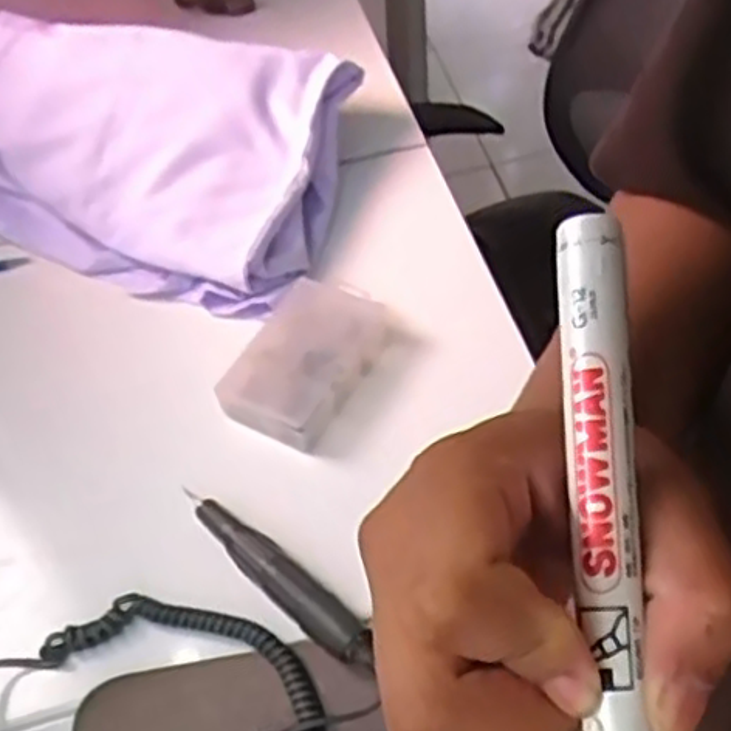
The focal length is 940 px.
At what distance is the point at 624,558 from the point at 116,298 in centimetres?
61.2

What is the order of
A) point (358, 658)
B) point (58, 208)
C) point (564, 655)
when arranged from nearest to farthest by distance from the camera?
point (564, 655) → point (358, 658) → point (58, 208)

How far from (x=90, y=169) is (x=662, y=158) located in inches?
20.05

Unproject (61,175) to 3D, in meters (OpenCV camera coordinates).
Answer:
(-0.233, -0.144, 0.750)

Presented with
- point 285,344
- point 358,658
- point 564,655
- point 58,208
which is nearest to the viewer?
point 564,655

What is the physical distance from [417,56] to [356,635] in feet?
3.499

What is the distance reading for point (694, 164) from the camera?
0.356m

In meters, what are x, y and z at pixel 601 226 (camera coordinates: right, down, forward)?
(0.055, -0.032, 0.216)

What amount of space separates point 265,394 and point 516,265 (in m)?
0.690

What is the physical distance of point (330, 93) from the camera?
0.774m

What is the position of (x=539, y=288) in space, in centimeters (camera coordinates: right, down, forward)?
(23.2, -9.9, 123.7)

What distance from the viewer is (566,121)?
119.0cm

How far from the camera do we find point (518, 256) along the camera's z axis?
1.269m

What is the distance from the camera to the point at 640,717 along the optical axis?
0.622 feet

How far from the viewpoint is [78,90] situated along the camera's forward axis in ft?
2.456

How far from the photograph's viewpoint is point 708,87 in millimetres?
338

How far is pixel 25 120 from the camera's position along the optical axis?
76.2 cm

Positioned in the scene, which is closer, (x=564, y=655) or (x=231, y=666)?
(x=564, y=655)

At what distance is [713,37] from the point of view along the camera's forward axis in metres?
0.327

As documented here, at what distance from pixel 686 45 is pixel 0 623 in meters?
0.507

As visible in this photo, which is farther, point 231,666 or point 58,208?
point 58,208

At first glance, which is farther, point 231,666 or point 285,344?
point 285,344
